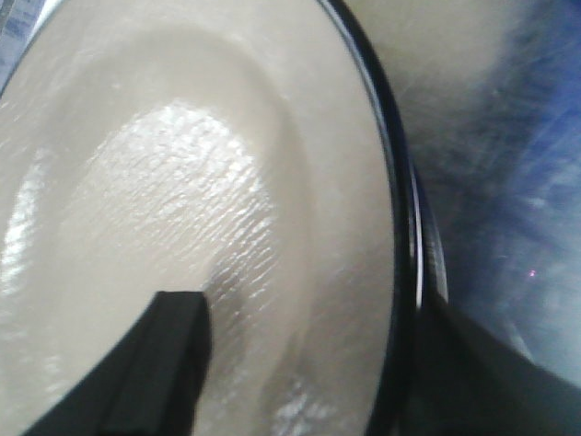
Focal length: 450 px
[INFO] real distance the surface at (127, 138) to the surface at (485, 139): 12.8 cm.
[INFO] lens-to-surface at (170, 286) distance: 15.6 cm.
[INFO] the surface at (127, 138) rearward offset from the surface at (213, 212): 2.7 cm.
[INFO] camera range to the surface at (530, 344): 12.8 cm.
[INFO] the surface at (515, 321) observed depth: 13.1 cm.
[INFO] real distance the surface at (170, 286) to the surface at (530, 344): 11.1 cm.
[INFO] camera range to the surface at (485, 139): 14.5 cm.
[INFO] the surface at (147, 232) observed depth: 16.5 cm.
